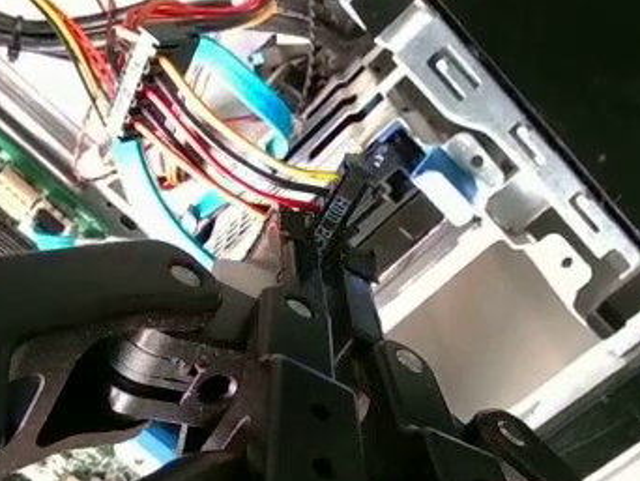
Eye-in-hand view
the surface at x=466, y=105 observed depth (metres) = 0.165
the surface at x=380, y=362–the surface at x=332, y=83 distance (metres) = 0.177
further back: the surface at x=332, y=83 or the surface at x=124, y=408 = surface at x=332, y=83
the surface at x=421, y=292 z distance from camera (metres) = 0.197
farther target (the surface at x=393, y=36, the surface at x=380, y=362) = surface at x=393, y=36
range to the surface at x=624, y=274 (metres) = 0.183
